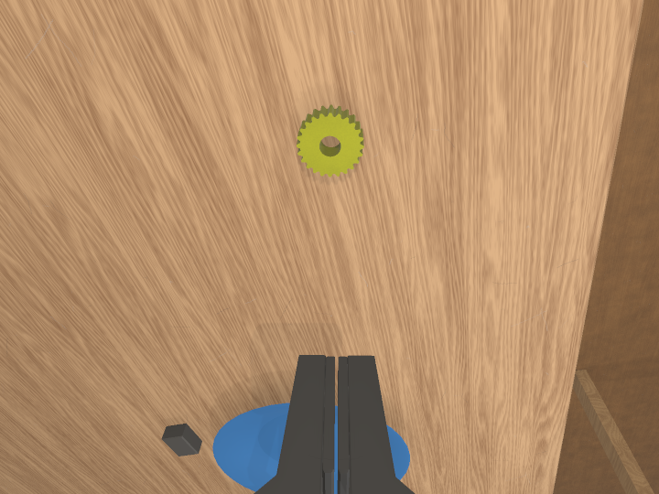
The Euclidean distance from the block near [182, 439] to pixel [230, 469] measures 7.3 cm.
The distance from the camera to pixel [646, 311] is 153.8 cm.
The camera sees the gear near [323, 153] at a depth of 26.4 cm.
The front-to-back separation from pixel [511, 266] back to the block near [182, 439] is 14.0 cm.
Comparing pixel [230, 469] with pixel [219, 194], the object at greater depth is pixel [230, 469].
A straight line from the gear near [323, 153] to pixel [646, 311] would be 175.6 cm long.
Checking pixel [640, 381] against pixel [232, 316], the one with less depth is pixel [232, 316].
